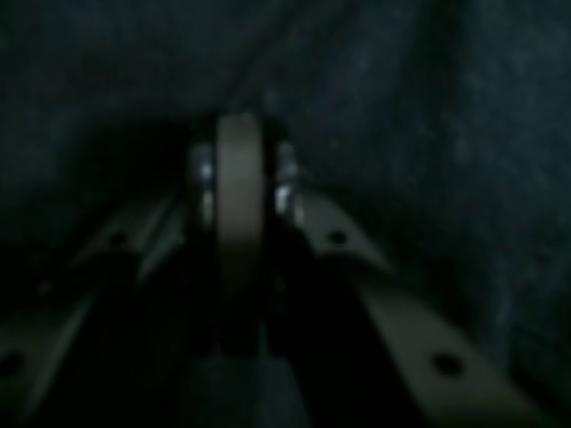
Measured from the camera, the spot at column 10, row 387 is 5.8 centimeters away.
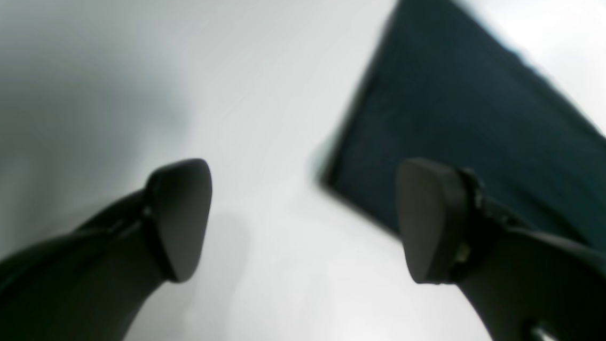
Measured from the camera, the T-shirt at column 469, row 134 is 28.9 centimeters away.
